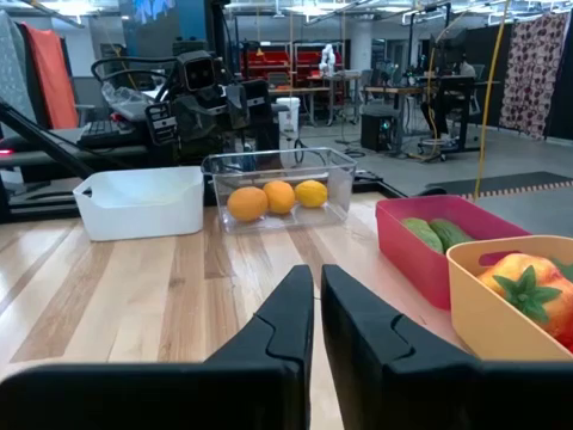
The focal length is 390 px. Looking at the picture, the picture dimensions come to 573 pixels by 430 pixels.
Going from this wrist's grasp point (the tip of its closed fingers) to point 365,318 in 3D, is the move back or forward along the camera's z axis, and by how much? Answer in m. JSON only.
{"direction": "back", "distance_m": 0.036}

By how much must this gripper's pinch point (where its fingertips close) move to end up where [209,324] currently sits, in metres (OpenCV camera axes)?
(-0.090, 0.095, 0.295)

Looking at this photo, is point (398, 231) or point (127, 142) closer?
point (398, 231)

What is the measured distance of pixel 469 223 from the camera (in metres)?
0.522

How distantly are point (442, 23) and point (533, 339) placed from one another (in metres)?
5.148

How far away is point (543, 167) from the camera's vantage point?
4.076 meters

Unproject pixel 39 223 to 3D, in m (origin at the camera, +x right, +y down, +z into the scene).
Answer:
(-0.467, 0.017, 0.719)

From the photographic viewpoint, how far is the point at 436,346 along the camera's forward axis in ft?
0.205

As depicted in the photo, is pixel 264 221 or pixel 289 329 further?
pixel 264 221

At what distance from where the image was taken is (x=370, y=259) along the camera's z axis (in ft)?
1.768

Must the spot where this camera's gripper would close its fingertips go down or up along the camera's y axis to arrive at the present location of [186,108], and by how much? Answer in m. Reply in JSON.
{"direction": "up", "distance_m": 0.171}

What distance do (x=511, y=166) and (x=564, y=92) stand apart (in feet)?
4.810

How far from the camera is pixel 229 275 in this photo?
50.9cm

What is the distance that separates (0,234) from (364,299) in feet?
2.599

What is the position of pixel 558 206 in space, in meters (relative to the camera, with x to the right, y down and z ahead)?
(2.185, -0.071, 3.142)

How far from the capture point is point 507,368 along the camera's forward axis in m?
0.036

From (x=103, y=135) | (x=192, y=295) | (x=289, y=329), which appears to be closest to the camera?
(x=289, y=329)

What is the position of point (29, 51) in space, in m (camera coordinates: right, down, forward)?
(-2.969, -1.876, 4.383)

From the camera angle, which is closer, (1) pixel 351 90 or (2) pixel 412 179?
(2) pixel 412 179

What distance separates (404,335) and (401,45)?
209.49 inches

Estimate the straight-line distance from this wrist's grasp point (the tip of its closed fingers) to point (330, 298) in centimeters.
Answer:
2.1

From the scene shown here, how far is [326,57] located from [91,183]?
457.0cm

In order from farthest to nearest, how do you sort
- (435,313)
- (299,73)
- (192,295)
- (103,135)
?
(299,73) > (103,135) > (192,295) > (435,313)

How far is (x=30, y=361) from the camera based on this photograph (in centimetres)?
35.8

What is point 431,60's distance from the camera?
14.160 feet

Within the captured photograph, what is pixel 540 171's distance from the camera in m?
3.946

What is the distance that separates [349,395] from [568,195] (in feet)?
13.523
